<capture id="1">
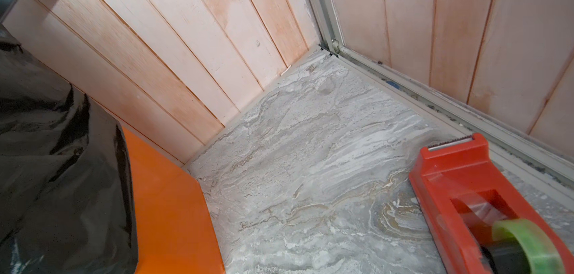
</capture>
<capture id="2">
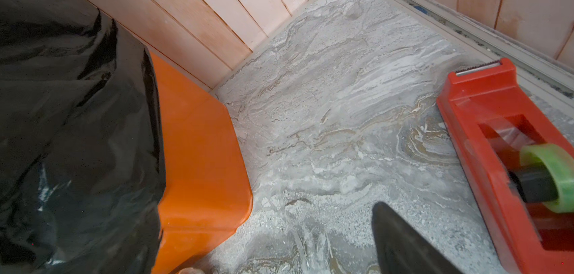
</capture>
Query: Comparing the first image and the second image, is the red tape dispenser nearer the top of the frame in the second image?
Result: yes
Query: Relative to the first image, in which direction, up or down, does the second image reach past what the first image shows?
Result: down
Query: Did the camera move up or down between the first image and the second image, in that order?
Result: down
